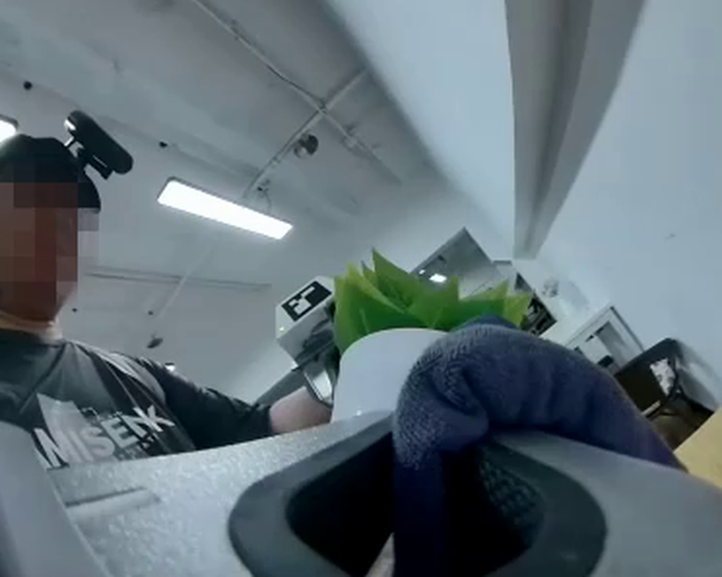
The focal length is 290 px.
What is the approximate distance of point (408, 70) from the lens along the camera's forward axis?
3.453 ft

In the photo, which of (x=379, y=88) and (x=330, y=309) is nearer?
(x=330, y=309)

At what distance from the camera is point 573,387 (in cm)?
7.8

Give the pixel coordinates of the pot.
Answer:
[373, 360]

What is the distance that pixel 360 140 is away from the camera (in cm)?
242.6

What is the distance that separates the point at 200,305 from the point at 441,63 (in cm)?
396.6

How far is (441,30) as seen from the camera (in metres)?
0.539

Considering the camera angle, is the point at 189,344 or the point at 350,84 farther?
the point at 189,344

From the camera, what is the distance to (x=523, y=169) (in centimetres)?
87.7

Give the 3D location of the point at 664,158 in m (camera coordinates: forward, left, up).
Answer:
(0.369, -0.610, 0.270)

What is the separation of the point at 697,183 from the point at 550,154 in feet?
1.944

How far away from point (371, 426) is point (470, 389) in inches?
1.32

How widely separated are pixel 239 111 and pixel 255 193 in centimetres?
72.2

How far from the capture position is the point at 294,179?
2674mm

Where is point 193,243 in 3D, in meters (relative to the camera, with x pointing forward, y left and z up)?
(2.863, 1.688, 0.421)

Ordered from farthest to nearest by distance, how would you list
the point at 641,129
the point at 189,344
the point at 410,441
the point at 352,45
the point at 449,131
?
the point at 189,344, the point at 352,45, the point at 449,131, the point at 641,129, the point at 410,441

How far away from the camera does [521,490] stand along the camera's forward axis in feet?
0.186

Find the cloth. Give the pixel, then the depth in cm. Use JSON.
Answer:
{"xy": [503, 383], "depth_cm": 8.1}

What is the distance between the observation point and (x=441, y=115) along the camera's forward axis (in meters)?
1.163
